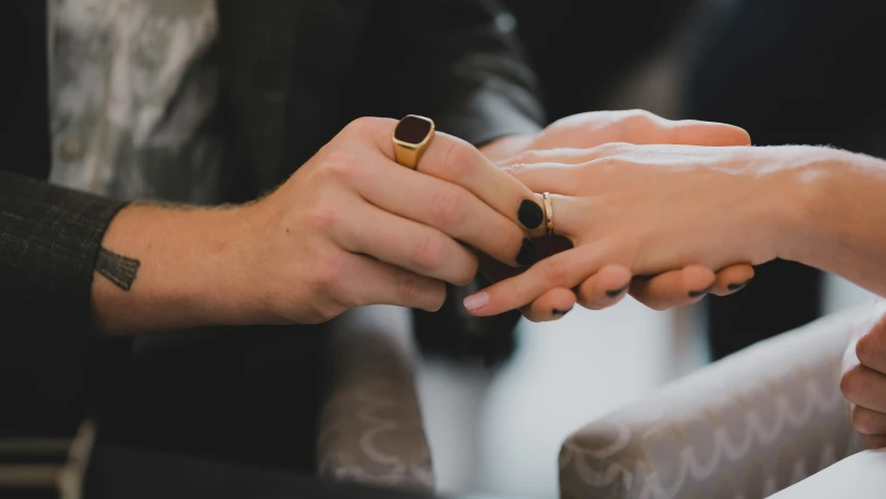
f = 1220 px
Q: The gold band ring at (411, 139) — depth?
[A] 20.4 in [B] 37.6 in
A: A
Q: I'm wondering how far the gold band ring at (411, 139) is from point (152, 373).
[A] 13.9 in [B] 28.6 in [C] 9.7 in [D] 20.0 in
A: C
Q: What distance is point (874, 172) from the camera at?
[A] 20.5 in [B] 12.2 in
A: A
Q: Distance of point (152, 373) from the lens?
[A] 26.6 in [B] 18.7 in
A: A
